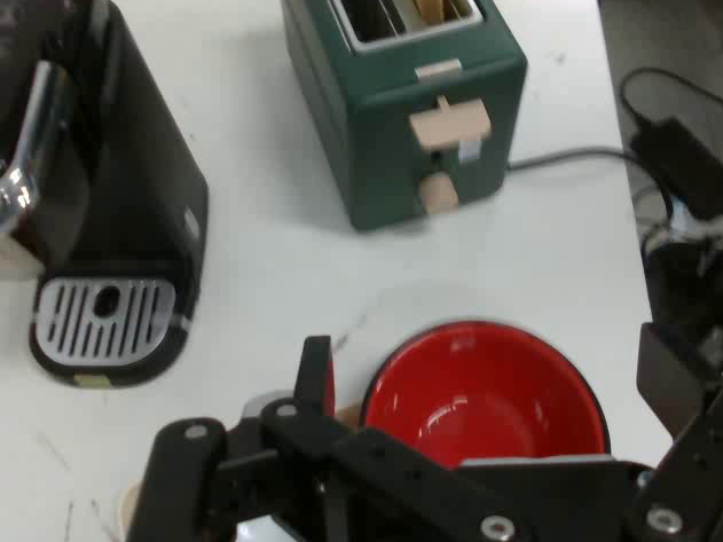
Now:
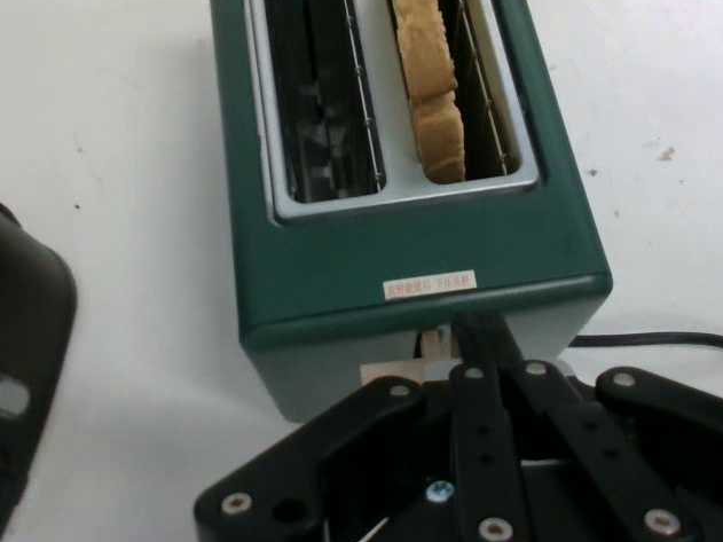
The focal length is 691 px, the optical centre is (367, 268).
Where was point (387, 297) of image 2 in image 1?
[418, 75]
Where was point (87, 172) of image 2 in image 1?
[192, 116]
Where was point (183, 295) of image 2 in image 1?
[272, 174]
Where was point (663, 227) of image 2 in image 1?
[565, 95]
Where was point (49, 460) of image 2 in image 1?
[210, 273]
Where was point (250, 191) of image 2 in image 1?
[337, 44]
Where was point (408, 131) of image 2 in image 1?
[412, 7]
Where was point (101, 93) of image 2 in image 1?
[189, 70]
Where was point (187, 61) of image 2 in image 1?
[242, 44]
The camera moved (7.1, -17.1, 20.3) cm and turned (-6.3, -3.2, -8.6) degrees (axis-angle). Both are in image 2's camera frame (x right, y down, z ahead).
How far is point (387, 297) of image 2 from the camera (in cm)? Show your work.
Match in image 1: (418, 75)
Lens distortion: small
Without the rotation = (418, 75) rotated by (6.3, 3.2, 8.6) degrees = (495, 2)
Parallax in y = 2 - 297 = -295 px
Pixels from centre = 2 - 268 = -266 px
Depth = (focal length * move down - pixels from centre * move ahead) / parallax = (691 * (-17.1) - (-266) * 20.3) / (-295) = (-11816.1 - (-5399.8)) / (-295) = -6416.3 / (-295) = 21.8 cm
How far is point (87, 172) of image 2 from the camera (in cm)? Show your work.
Match in image 1: (192, 116)
Lens distortion: small
Without the rotation = (192, 116) rotated by (6.3, 3.2, 8.6) degrees = (258, 14)
Parallax in x = 258 - 87 = 171 px
Pixels from centre = 258 - 367 = -109 px
Depth = (focal length * move right - pixels from centre * move ahead) / parallax = (691 * 7.1 - (-109) * 20.3) / 171 = (4906.1 - (-2212.7)) / 171 = 7118.8 / 171 = 41.6 cm
